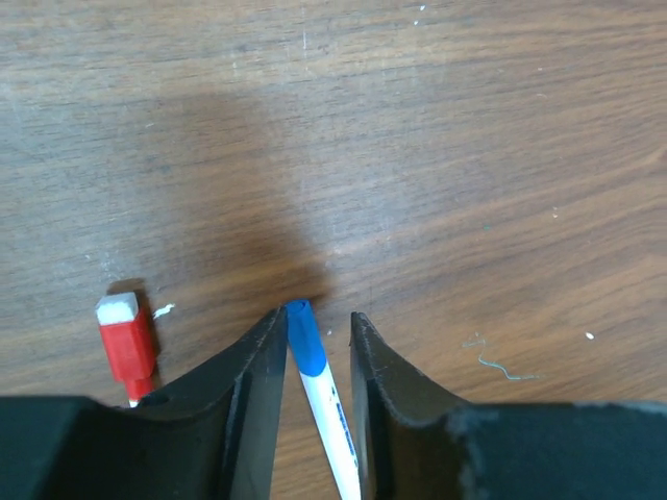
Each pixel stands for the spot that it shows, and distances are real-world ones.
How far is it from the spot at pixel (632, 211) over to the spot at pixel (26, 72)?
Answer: approx 10 in
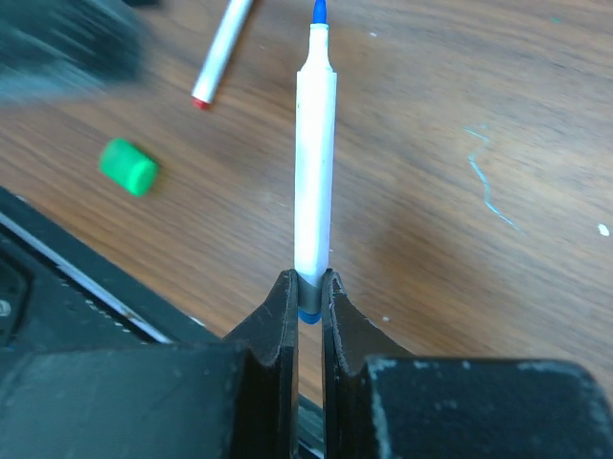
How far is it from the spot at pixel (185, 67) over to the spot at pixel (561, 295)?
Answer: approx 10 in
